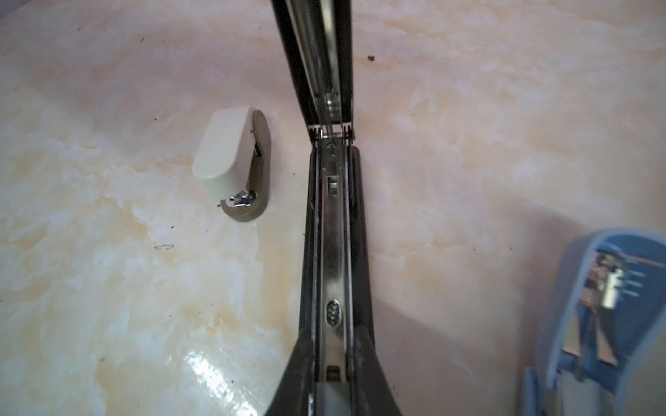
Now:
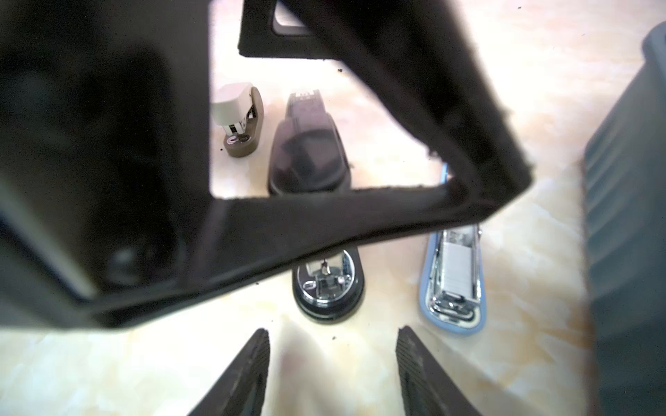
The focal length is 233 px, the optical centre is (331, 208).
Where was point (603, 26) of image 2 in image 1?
out of view
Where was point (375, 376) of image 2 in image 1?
out of view
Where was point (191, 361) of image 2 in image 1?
out of view
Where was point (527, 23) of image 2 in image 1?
out of view
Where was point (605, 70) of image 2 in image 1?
out of view
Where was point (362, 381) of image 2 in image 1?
out of view
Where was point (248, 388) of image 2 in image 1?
on the gripper
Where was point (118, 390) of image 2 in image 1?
out of view
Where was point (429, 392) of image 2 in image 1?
on the gripper
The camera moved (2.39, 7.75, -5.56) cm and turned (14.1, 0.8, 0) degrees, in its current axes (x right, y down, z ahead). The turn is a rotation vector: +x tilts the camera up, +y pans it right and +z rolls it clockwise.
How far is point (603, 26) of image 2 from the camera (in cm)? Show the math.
Same point in image 1: out of view, so can't triangulate
Depth ≈ 27.6 cm
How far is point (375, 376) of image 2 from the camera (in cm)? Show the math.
Same point in image 1: out of view, so can't triangulate
Depth ≈ 9.8 cm
